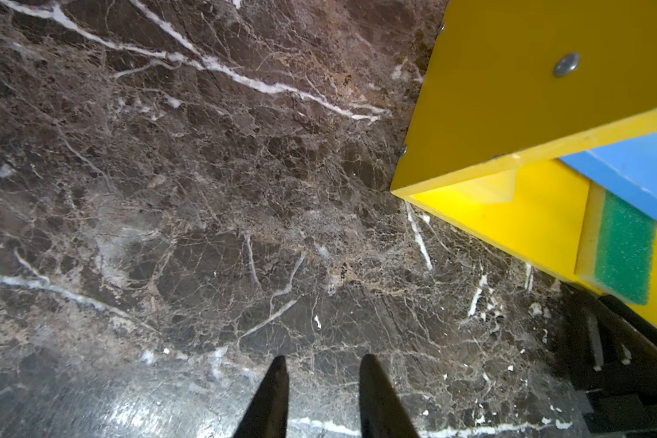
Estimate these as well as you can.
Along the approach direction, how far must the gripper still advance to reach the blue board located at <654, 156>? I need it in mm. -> About 70 millimetres
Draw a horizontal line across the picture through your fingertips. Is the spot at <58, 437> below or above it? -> Below
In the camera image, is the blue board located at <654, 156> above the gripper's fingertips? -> Yes
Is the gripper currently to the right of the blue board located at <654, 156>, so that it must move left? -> No
